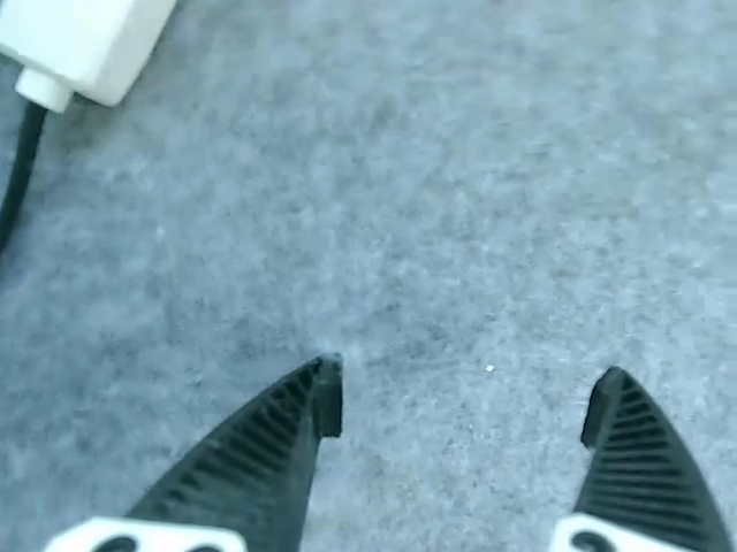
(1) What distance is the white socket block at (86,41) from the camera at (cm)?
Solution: 12.3cm or so.
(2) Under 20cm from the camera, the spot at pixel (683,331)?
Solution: yes
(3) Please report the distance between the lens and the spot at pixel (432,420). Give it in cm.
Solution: Maybe 14.4cm.
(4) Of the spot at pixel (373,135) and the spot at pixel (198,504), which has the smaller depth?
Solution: The spot at pixel (198,504) is closer to the camera.
